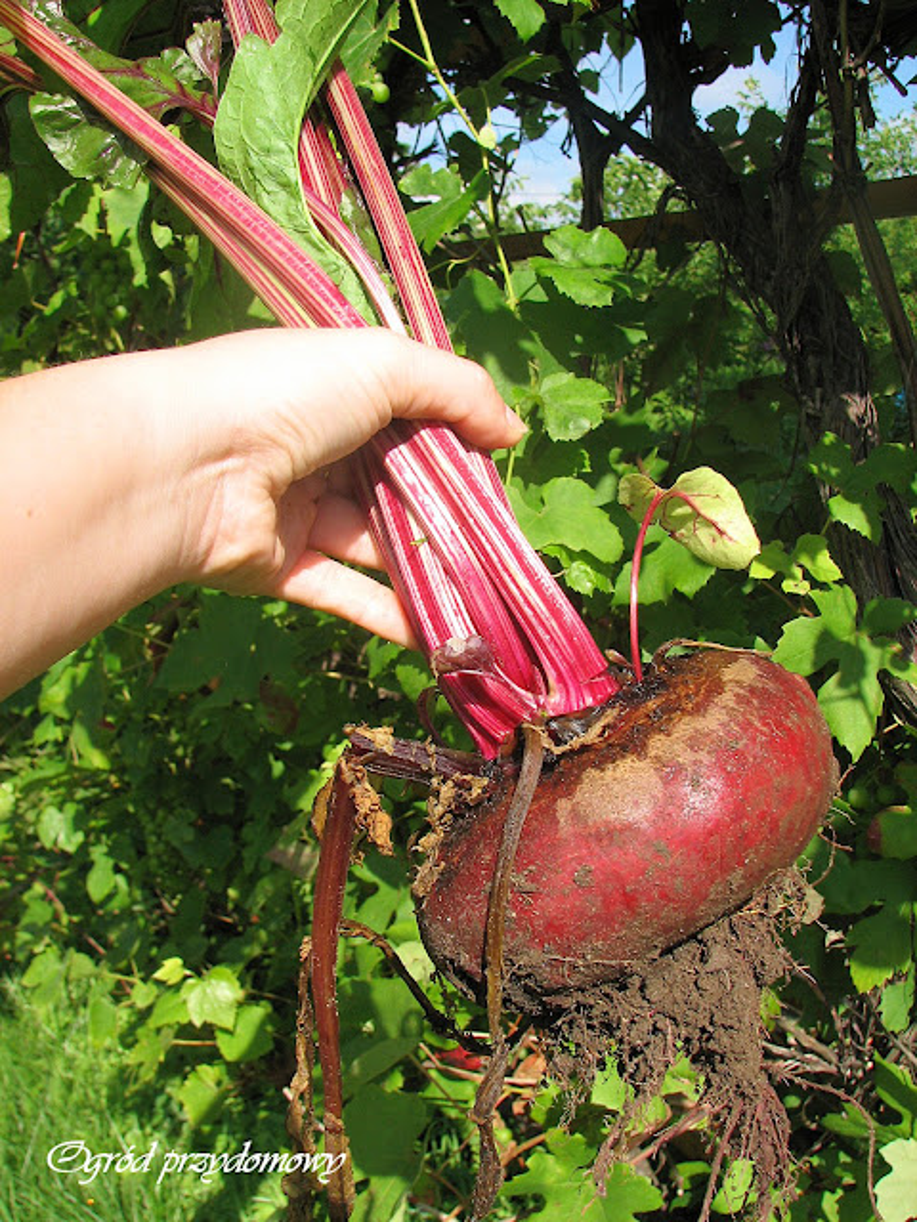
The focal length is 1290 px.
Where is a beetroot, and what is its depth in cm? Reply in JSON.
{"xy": [637, 829], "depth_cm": 35.0}
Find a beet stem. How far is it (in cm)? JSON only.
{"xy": [327, 974], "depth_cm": 37.7}
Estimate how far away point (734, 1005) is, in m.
0.38
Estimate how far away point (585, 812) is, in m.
0.35
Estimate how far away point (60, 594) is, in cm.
33.5
